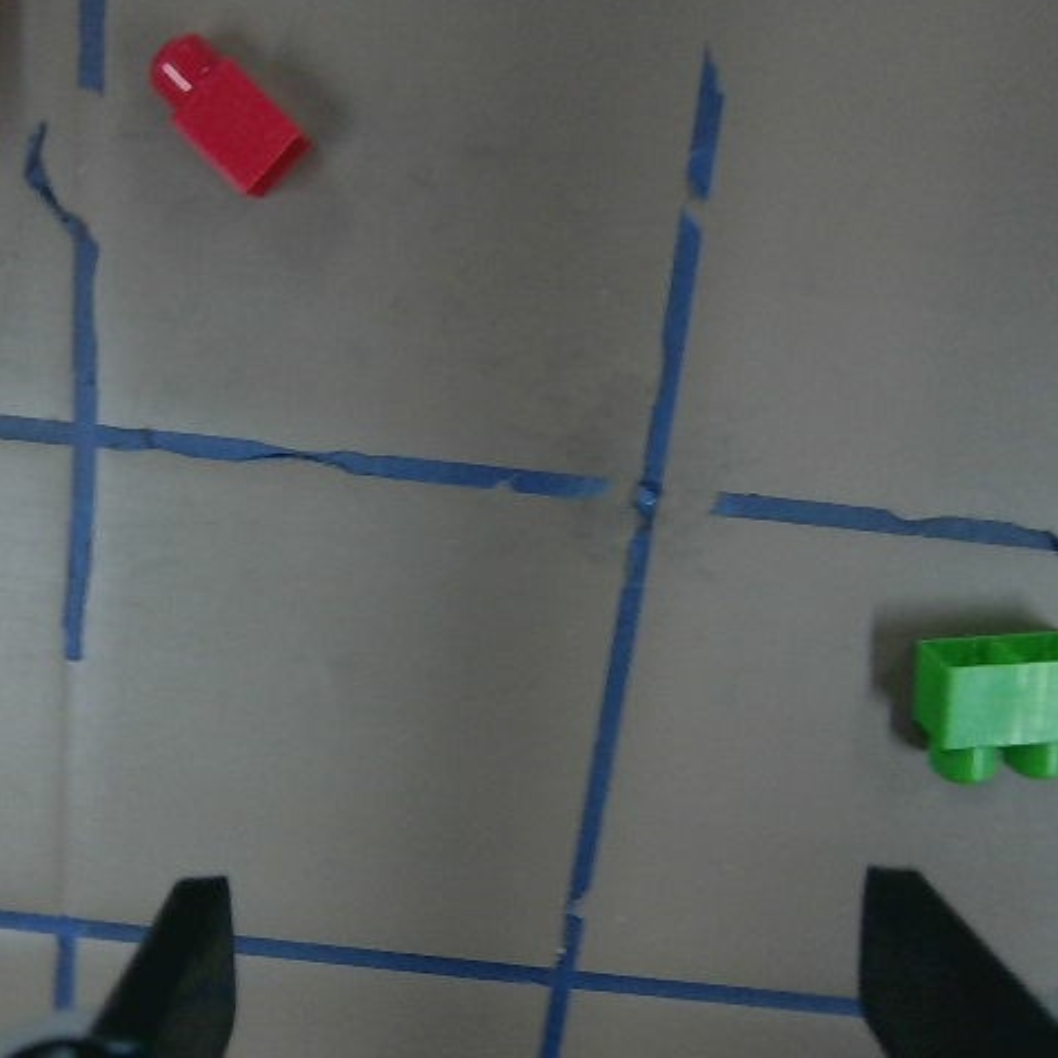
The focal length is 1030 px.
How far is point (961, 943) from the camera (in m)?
0.12
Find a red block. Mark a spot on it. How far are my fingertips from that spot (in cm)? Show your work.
Where the fingertips would meet: at (540, 896), depth ≈ 16.0 cm
Red block: at (225, 114), depth ≈ 37.1 cm
Ahead = object depth - fingertip depth = 37.1 - 16.0 = 21.1 cm
Right of the fingertips ≈ -9.8 cm
Down from the fingertips ≈ -20.5 cm
Total distance = √(ahead² + right² + down²) = √(21.1² + (-9.8)² + (-20.5)²) = 31.0 cm
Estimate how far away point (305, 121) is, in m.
0.40
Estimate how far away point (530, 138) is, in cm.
40.1
